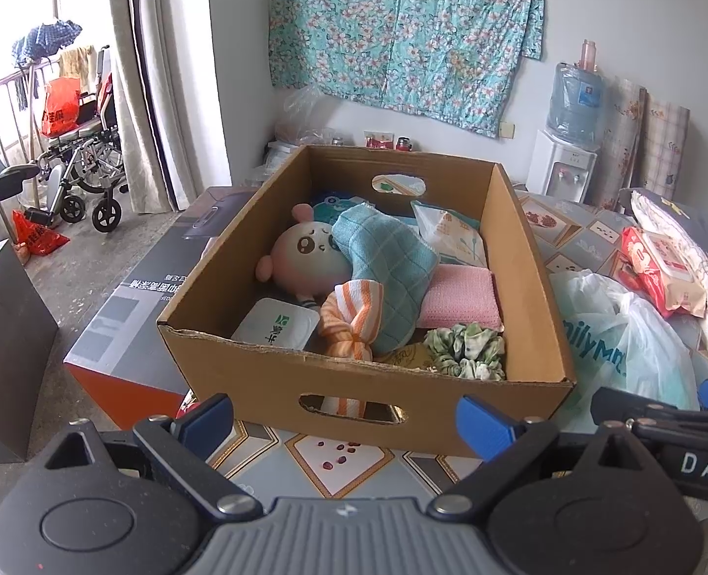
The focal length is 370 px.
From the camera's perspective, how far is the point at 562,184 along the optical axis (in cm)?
160.5

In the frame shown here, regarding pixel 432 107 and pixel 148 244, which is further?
pixel 432 107

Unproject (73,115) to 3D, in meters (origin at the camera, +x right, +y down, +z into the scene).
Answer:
(-1.408, -0.915, 1.318)

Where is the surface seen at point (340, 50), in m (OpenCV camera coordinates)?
(-0.058, -1.202, 1.590)

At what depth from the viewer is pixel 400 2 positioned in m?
1.39

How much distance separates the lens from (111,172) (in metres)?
1.47

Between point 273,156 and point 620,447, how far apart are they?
1903 mm

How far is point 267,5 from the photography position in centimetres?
145.6

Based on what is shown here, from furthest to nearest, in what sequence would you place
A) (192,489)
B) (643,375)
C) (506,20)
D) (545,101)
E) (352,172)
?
(545,101) → (506,20) → (352,172) → (643,375) → (192,489)

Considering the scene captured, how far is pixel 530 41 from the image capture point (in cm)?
137.8

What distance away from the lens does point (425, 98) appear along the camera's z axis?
5.585 ft

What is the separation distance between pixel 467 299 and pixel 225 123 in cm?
143.1

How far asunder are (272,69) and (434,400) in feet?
6.52

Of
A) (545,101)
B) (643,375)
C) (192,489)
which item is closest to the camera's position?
(192,489)

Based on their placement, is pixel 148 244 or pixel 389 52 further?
pixel 389 52

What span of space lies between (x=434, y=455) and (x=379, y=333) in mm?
126

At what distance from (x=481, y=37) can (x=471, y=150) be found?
2.112 feet

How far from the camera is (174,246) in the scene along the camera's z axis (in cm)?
61.5

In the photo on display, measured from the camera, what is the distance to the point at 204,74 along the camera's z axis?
1242mm

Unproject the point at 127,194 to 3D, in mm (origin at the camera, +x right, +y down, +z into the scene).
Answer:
(-1196, -518, 1655)

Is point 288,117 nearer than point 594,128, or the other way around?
point 594,128

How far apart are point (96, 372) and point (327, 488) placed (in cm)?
35.1

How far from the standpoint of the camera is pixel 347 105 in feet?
5.92
